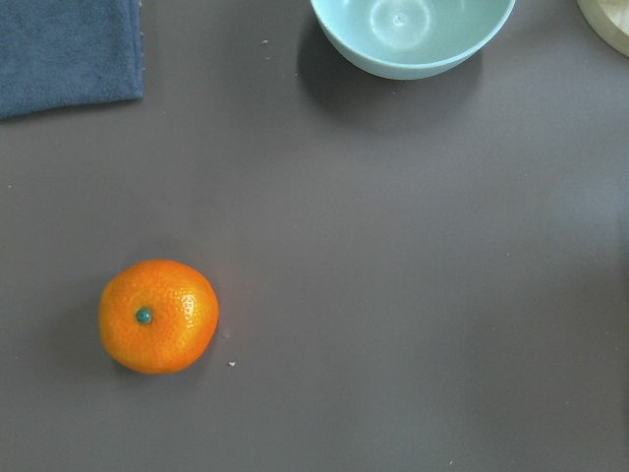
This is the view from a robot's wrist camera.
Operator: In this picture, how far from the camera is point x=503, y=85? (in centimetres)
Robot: Point x=503, y=85 sits about 33.1 cm away.
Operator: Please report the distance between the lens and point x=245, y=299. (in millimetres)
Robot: Its depth is about 320 mm.
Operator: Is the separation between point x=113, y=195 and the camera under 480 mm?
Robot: yes
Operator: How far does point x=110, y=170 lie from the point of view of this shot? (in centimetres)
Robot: Around 33.7 cm.
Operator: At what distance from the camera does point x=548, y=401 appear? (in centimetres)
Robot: 30.2 cm, roughly.
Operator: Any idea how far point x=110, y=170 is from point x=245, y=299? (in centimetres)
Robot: I'd say 13.9 cm.
